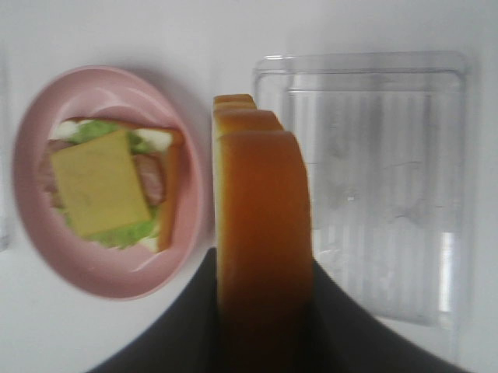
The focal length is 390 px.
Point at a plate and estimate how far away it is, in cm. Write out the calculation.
Pixel: (90, 91)
Endpoints: (109, 67), (109, 297)
Size in pixels = 297 - 67 = 230 px
True size: about 20.4 cm
Depth = focal length * true size / size in pixels = 390 * 20.4 / 230 = 34.6 cm
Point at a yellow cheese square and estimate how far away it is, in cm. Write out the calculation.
Pixel: (96, 172)
Endpoints: (87, 142), (112, 227)
Size in pixels = sqrt((112 - 87)^2 + (227 - 142)^2) = 89 px
True size: about 7.8 cm
Depth = focal length * true size / size in pixels = 390 * 7.8 / 89 = 34.2 cm
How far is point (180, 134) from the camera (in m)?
0.332
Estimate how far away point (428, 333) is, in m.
0.290
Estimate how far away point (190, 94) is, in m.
0.344
